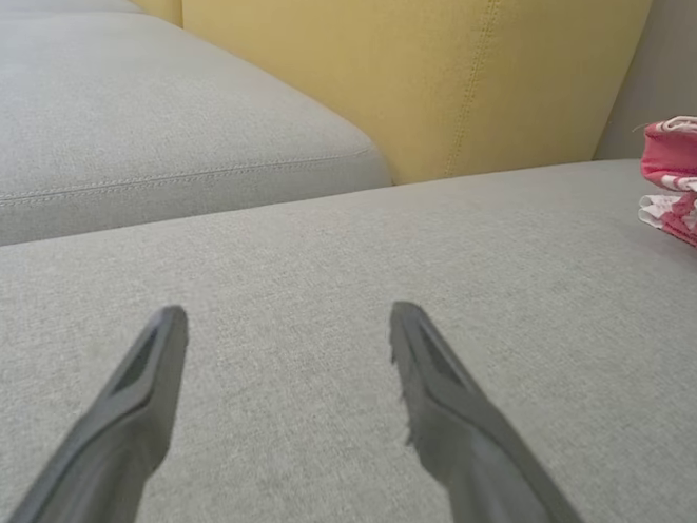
Looking from the camera, how much further away is the surface at (198, 79) than the surface at (448, 373)? [inches]
Answer:
25.7 inches behind.
Looking from the camera, how much further away is the yellow backrest at (411, 10) than the surface at (247, 327)? [inches]
Answer:
16.4 inches behind.
Looking from the camera, how much further away is the surface at (516, 131) than the surface at (165, 378)? [inches]
Answer:
23.9 inches behind.
Depth to the surface at (383, 288), please. [inches]
Answer:
Maybe 11.6 inches.
What's the depth to the surface at (249, 133)? [inches]
Answer:
Roughly 23.9 inches from the viewpoint.
